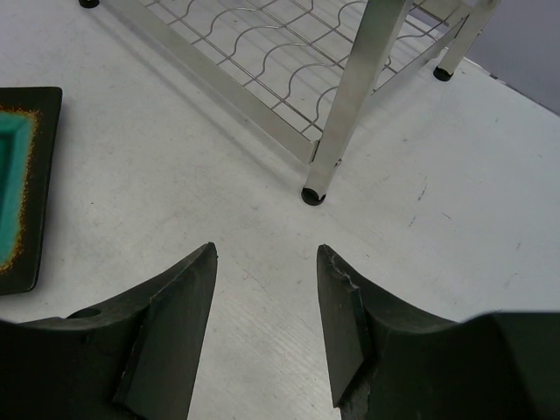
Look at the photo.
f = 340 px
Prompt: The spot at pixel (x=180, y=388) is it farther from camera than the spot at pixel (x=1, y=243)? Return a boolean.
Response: False

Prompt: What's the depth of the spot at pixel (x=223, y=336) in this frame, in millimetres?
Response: 270

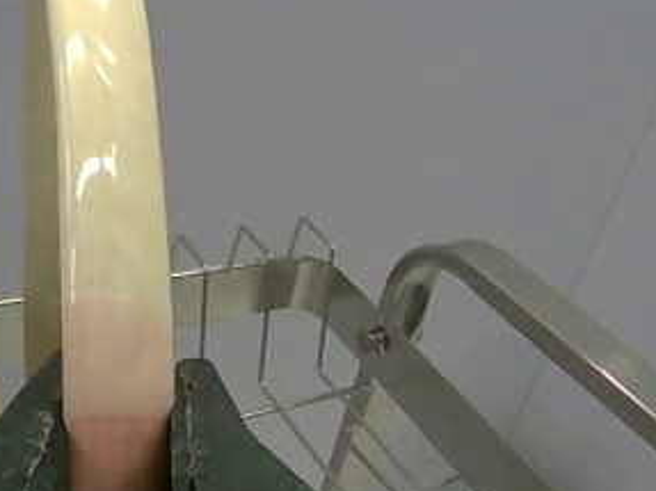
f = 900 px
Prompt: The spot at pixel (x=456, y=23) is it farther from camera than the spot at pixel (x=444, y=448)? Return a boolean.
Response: True

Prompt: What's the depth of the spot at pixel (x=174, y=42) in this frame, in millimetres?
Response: 452

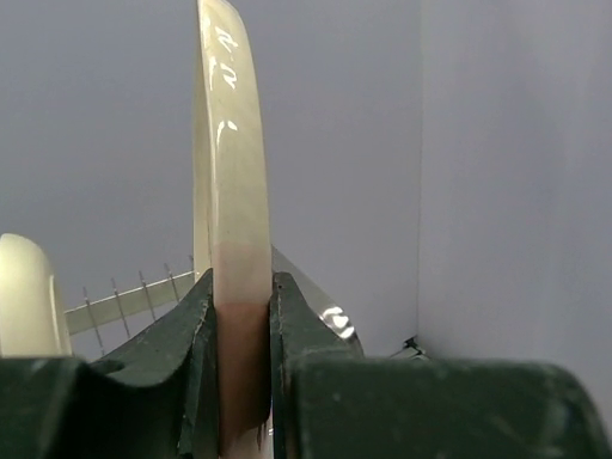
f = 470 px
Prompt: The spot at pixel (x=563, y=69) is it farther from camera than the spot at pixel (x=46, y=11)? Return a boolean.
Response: True

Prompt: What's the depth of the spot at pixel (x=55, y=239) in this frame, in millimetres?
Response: 550

